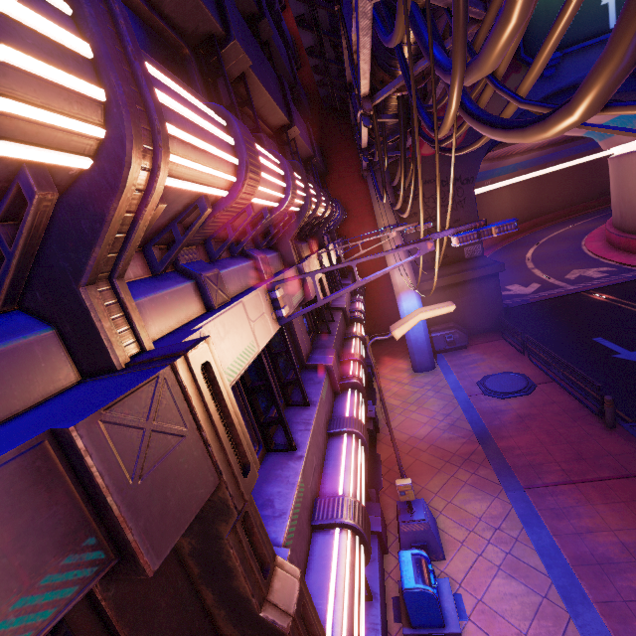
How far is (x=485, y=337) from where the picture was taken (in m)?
18.5

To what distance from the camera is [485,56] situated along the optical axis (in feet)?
8.94

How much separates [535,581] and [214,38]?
1213cm

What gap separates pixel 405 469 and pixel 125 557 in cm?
1088

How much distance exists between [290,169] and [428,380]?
1359 cm

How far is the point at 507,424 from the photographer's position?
11367mm

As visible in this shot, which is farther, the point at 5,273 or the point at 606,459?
the point at 606,459

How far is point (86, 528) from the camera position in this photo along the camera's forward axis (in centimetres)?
129

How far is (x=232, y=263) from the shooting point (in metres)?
4.32

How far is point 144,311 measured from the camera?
8.11 feet

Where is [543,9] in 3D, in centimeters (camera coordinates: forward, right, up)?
(1448, 1025, 1405)

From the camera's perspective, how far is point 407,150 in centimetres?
1423

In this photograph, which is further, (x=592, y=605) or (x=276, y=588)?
(x=592, y=605)

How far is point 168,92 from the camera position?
6.38 feet

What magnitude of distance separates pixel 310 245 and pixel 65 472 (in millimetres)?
9021

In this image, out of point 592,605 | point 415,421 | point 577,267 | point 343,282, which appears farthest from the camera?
point 577,267

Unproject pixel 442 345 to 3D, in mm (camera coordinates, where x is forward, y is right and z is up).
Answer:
(17875, 7010, -1536)

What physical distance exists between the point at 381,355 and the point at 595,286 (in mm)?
15329

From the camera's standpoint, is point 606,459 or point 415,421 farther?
point 415,421

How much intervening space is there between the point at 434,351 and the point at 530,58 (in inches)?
583

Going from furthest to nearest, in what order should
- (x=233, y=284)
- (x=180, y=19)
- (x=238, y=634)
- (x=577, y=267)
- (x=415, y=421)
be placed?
(x=577, y=267) > (x=415, y=421) > (x=180, y=19) > (x=233, y=284) > (x=238, y=634)

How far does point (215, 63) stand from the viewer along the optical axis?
569 centimetres

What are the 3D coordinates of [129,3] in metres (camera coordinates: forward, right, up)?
(3.96, -2.35, 3.92)
